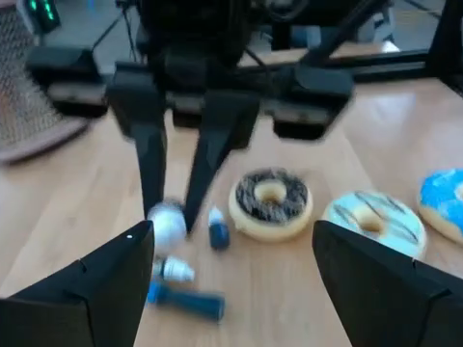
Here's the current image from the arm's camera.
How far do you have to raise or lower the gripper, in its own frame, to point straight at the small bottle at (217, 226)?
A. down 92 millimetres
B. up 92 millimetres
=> A
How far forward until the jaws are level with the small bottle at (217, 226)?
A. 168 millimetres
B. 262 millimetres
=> A
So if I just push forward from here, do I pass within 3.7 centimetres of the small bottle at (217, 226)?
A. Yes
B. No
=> B
